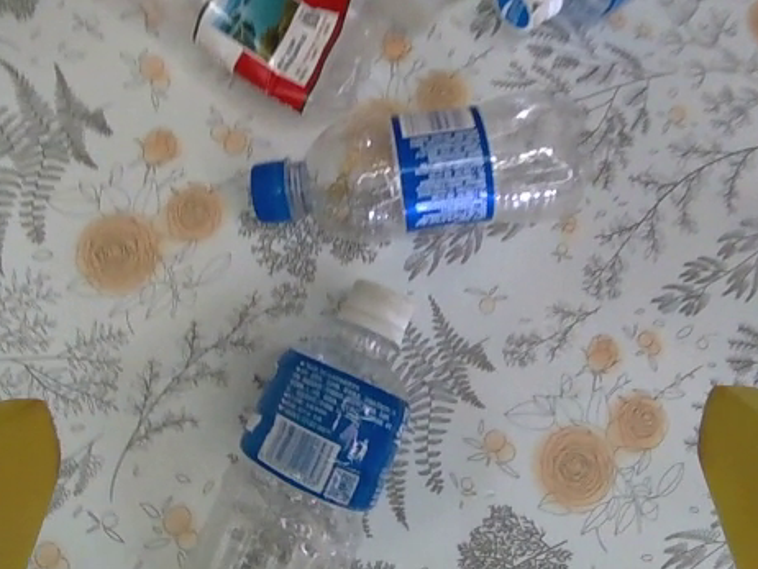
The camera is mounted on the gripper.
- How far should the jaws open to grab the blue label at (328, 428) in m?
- Approx. 0.058 m.
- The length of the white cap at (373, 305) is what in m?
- Approx. 0.032 m.
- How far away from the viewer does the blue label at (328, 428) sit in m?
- Approx. 0.248 m.
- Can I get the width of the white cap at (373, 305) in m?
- Approx. 0.021 m.
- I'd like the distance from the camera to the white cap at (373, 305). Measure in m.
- Approx. 0.292 m.
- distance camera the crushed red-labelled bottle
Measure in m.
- Approx. 0.321 m.
